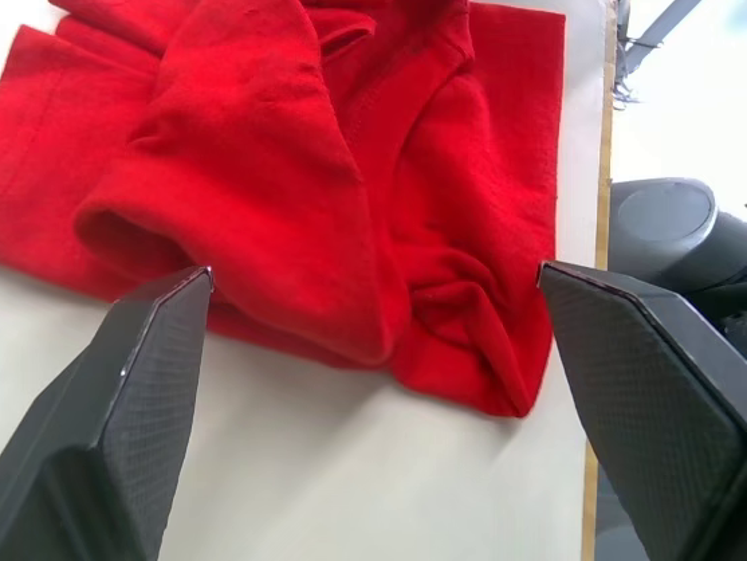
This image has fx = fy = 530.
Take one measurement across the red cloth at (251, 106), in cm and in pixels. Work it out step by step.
Actual size ≈ 19.7 cm
Endpoints: (17, 37), (554, 197)
Size in pixels = sqrt((554 - 17)^2 + (197 - 37)^2) = 560 px
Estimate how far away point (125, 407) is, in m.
0.062
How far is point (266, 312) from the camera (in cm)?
11.3
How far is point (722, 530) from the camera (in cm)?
5.9
